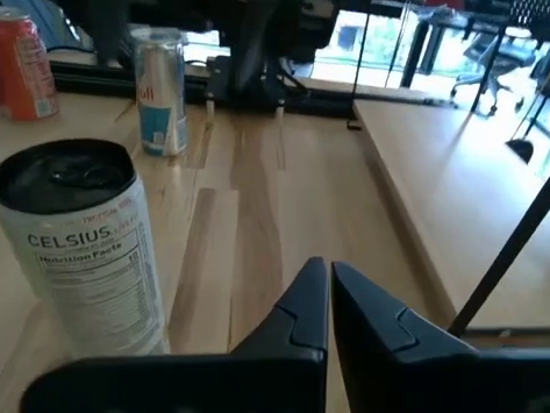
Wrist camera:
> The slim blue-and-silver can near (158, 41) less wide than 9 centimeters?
Yes.
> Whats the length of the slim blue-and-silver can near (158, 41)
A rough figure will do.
14 centimeters.
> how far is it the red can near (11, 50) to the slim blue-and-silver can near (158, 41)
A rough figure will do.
18 centimeters.
